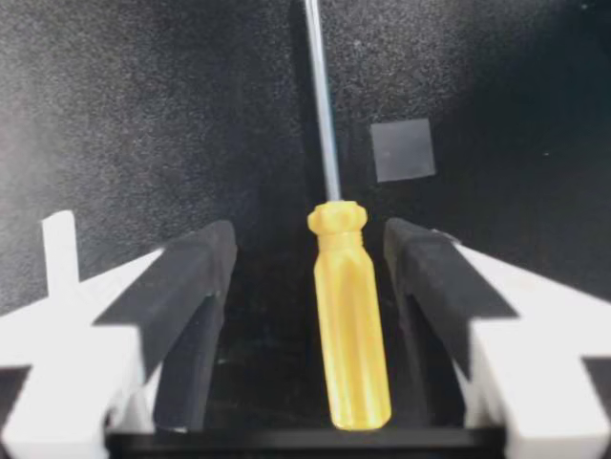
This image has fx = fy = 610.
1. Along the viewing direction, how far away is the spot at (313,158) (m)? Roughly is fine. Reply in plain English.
I'd estimate 0.19 m.
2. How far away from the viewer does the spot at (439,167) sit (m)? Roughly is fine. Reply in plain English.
Its depth is about 0.19 m.
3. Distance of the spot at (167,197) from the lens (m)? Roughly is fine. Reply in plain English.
Its depth is about 0.18 m.
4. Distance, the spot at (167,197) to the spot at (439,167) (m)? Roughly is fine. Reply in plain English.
About 0.08 m, straight-line.
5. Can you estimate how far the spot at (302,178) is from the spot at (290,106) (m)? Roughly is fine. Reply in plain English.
It comes to 0.02 m.
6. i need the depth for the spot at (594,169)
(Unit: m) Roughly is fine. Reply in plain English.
Looks like 0.19 m.
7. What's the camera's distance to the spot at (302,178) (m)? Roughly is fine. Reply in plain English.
It's roughly 0.19 m from the lens.
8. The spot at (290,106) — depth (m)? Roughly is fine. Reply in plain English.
I'd say 0.19 m.
